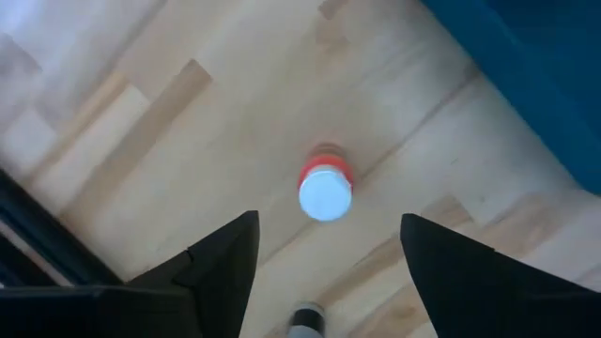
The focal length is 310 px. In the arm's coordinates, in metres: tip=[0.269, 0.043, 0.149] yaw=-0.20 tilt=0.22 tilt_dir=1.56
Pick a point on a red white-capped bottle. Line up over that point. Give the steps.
Red white-capped bottle: pixel (326, 192)
Where the gripper would land: (327, 197)
Error right in the image ≈ -0.001 m
Error up in the image ≈ 0.003 m
Image right, in the arm's axes = (cos(yaw), sin(yaw)) = (cos(-0.20), sin(-0.20)) = (0.980, -0.199)
Image up, in the arm's axes = (-sin(yaw), cos(yaw)) = (0.199, 0.980)
Move = error right × image right + error up × image up = -0.001 × (0.980, -0.199) + 0.003 × (0.199, 0.980) = (0.000, 0.003) m
New position = tip + move = (0.269, 0.043) + (0.000, 0.003) = (0.269, 0.046) m
Length of the move = √(0.000² + 0.003²) = 0.003 m
Lined up before the move (within 0.02 m)? 0.003 < 0.02, so yes
